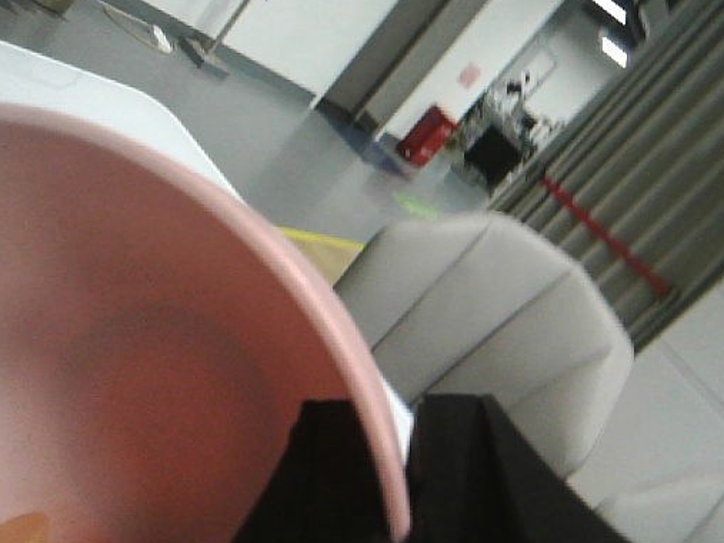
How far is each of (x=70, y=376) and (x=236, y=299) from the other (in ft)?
0.151

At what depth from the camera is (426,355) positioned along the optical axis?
1.185 metres

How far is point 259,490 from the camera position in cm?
15.2

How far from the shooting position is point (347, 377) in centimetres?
9.3

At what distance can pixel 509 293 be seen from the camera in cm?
116.8

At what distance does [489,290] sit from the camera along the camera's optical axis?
3.832 ft

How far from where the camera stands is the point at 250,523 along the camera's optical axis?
82mm

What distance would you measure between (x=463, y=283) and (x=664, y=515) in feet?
1.468

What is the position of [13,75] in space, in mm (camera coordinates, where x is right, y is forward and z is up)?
(-324, 667, 183)

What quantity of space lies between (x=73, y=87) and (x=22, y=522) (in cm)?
66.6

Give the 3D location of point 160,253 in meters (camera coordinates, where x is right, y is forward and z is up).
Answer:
(-0.039, 0.139, 0.004)

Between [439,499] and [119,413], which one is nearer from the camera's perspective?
[439,499]

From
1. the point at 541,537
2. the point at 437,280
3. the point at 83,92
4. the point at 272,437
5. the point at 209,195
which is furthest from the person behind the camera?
the point at 437,280

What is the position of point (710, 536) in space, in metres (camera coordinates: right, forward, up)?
(0.473, 0.954, -0.359)

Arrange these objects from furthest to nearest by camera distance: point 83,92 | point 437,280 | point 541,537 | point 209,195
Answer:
1. point 437,280
2. point 83,92
3. point 209,195
4. point 541,537

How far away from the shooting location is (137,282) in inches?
5.78

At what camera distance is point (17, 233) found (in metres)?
0.134

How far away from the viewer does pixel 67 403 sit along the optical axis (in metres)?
0.159

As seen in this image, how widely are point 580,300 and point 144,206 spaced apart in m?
1.100

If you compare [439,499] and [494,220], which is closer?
[439,499]

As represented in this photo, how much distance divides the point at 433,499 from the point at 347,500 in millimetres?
10

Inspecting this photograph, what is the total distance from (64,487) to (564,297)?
1075mm

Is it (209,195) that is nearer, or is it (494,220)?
(209,195)
